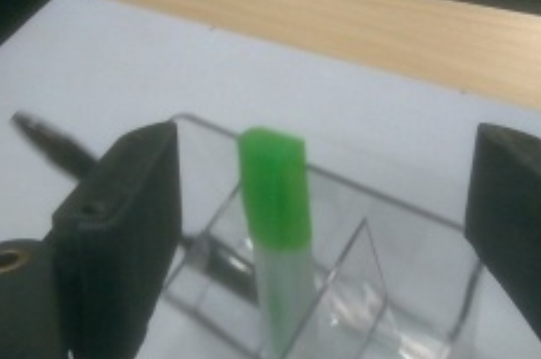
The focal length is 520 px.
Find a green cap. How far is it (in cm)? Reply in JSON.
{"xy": [272, 152], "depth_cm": 16.6}
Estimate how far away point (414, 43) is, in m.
0.371
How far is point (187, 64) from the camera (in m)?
0.387
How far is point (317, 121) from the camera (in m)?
0.321
